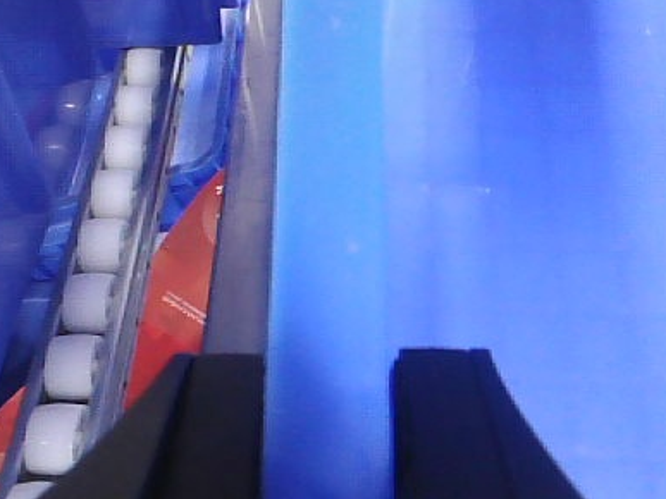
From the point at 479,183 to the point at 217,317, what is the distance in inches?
4.53

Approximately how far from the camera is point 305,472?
0.310 ft

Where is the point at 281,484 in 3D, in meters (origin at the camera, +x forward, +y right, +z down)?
(0.094, -0.006, 0.025)

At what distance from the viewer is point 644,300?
266 millimetres

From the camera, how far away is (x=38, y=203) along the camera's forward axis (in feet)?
1.353

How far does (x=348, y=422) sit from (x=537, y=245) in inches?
7.89

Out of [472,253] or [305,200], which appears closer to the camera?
[305,200]

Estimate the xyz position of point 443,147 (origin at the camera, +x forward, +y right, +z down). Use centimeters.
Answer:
(31.2, 4.1, -3.8)

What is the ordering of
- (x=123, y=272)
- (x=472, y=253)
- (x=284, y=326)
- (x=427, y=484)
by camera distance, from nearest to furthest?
(x=427, y=484) → (x=284, y=326) → (x=472, y=253) → (x=123, y=272)

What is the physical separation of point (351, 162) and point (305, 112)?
0.037 feet

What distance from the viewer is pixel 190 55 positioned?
548 mm

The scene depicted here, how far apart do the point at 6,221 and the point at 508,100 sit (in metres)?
0.222

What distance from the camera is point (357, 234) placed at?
4.88 inches

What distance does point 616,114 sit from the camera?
29.7 centimetres

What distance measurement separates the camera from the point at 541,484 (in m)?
0.085

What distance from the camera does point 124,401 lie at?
1.374 ft

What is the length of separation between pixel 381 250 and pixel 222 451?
41 millimetres

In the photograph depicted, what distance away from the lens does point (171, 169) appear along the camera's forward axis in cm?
51.8

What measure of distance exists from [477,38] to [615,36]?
5.0cm

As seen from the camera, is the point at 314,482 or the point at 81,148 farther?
the point at 81,148

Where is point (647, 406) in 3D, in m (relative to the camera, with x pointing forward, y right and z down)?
(0.258, 0.092, 0.046)

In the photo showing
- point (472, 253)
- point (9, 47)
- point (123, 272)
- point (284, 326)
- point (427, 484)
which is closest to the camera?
point (427, 484)

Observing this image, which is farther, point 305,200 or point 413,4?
point 413,4
